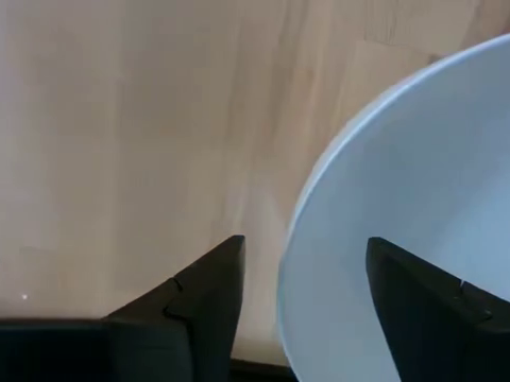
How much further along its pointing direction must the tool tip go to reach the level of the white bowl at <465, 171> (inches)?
1.6
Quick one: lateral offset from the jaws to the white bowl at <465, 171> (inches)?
2.6 to the right
